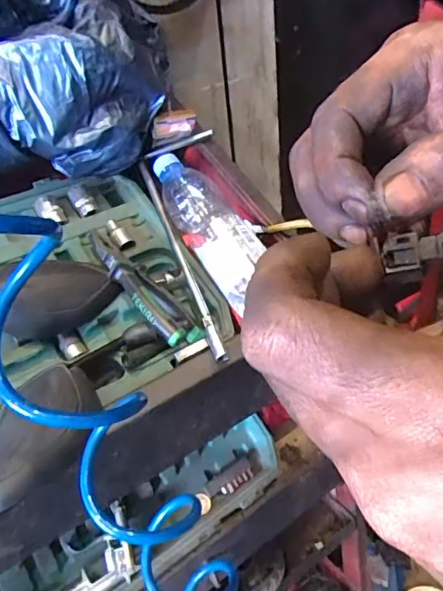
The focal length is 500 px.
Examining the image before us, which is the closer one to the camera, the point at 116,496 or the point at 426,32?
the point at 426,32

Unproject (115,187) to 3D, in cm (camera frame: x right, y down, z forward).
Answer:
(-13.1, -13.4, 62.2)

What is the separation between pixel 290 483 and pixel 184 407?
7.94 inches

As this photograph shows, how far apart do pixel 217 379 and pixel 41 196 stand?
296 mm

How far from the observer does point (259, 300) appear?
0.342 feet

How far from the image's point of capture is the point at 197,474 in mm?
597

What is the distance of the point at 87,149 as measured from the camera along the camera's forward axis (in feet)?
1.808

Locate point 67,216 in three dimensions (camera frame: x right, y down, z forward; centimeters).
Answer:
(-17.3, -8.9, 56.7)

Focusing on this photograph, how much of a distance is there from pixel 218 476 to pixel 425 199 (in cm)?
51.1

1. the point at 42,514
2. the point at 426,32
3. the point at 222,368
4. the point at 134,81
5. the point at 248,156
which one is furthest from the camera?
the point at 248,156

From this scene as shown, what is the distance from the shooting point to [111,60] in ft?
1.700

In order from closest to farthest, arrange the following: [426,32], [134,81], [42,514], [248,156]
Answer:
[426,32]
[42,514]
[134,81]
[248,156]

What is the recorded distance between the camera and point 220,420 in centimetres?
50.2

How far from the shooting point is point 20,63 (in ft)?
1.623

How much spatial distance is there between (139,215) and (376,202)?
0.463 meters

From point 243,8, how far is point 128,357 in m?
0.645

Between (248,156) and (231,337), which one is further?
(248,156)

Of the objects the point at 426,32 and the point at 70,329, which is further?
the point at 70,329

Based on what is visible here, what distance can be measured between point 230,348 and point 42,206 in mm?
273

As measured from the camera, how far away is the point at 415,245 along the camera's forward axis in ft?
0.505

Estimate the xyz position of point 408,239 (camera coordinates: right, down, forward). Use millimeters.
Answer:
(58, -17, 155)

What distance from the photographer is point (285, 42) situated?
882 millimetres

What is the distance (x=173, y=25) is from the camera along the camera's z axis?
745mm
